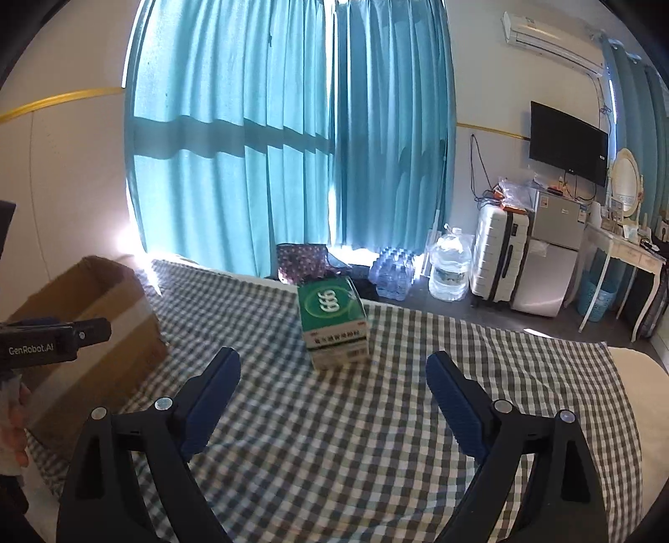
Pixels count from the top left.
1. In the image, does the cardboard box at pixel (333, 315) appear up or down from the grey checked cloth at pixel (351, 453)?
Up.
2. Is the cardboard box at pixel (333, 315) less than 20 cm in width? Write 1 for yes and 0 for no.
1
